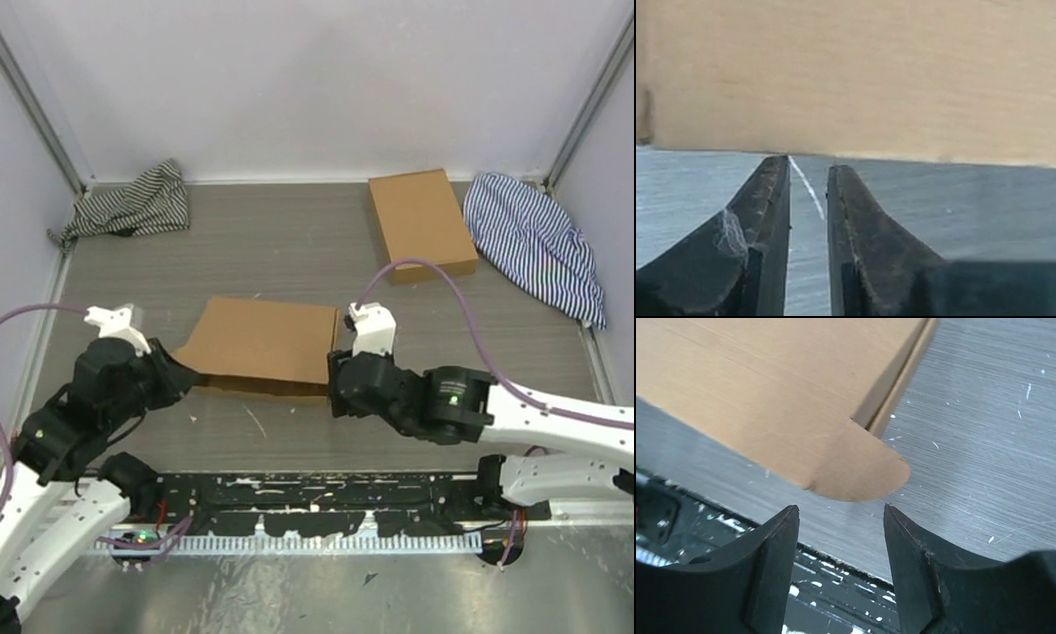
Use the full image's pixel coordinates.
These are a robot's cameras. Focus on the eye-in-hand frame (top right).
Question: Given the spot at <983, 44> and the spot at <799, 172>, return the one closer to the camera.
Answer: the spot at <983, 44>

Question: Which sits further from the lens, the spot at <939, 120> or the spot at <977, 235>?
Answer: the spot at <977, 235>

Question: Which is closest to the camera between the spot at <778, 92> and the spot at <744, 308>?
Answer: the spot at <744, 308>

